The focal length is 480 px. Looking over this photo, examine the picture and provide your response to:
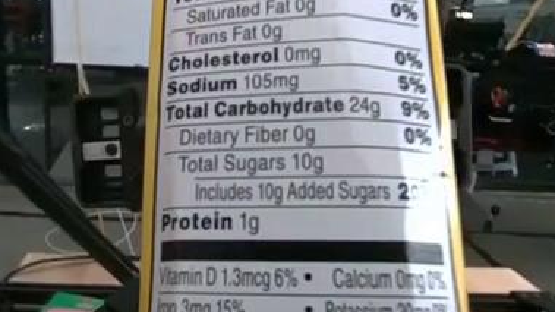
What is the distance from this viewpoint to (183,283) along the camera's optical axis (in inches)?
2.46

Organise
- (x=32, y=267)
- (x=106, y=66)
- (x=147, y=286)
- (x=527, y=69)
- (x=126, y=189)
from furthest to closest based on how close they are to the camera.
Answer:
(x=106, y=66), (x=527, y=69), (x=32, y=267), (x=126, y=189), (x=147, y=286)

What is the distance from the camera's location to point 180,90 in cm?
7.1

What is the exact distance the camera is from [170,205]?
0.067 m

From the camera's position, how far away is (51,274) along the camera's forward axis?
61.4cm

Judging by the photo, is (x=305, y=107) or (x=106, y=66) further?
(x=106, y=66)

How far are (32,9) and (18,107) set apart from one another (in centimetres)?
69.2

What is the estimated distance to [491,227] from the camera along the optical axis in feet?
11.145

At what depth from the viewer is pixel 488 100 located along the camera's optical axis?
2170 millimetres

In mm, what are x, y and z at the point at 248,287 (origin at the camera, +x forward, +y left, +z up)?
(62, 4, -17)

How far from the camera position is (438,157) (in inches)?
2.76

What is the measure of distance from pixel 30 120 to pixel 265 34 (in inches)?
143.83

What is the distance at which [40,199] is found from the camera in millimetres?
486

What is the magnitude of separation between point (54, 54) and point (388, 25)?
128.06 inches

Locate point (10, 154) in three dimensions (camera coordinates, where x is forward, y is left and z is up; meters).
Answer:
(0.466, 0.278, 0.002)

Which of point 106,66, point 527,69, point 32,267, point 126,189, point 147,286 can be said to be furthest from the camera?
point 106,66

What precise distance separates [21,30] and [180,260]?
3.650 m

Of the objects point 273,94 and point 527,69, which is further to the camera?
point 527,69

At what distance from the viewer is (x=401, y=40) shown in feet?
0.242

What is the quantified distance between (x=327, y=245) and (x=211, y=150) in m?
0.021

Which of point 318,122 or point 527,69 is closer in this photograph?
point 318,122

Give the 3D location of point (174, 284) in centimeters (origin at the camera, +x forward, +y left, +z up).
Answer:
(6.3, 1.4, -1.7)

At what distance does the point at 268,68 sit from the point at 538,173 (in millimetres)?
4623
